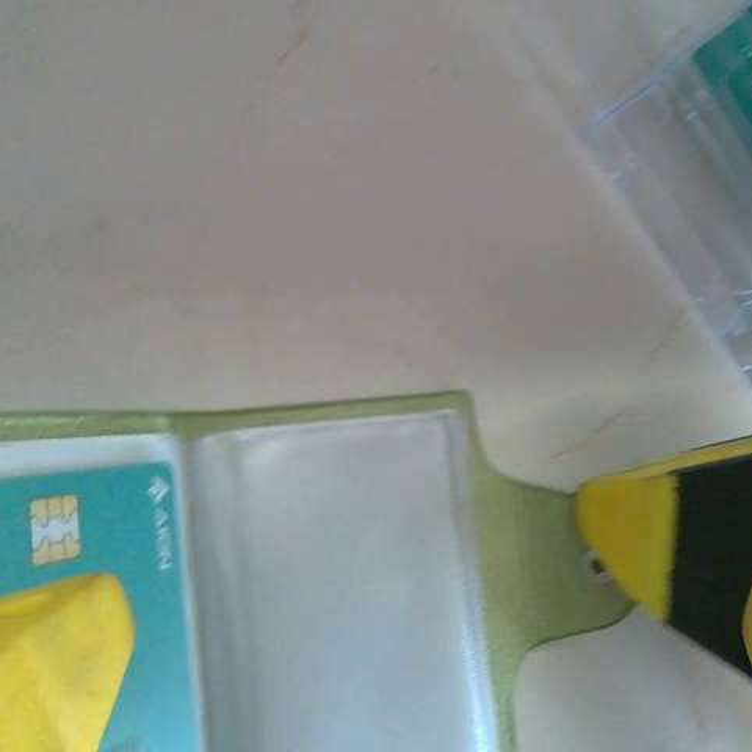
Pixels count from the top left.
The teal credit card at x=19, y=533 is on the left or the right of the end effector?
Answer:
left
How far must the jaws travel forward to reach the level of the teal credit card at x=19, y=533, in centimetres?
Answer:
3.2
